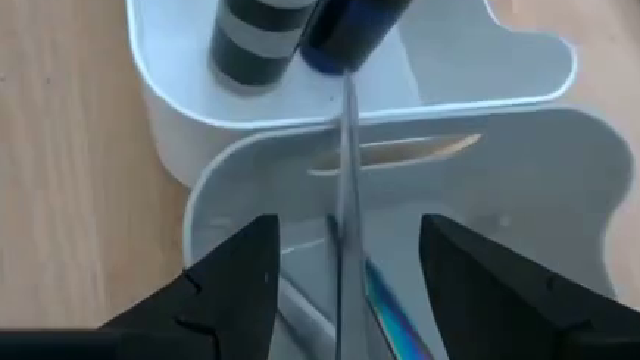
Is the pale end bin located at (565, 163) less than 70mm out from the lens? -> No.
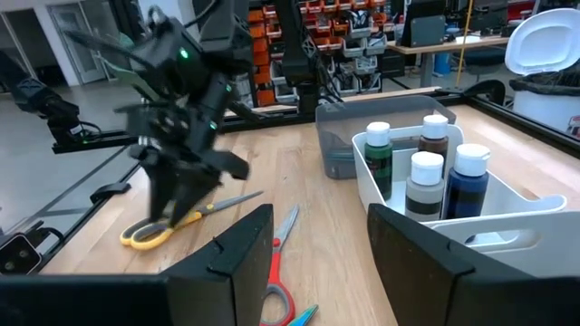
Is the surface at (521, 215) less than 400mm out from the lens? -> Yes.
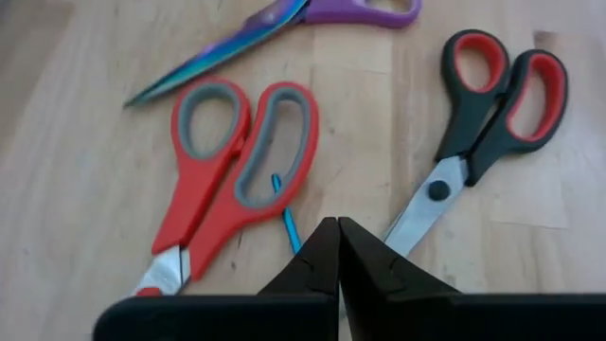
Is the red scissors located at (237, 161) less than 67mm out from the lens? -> No.
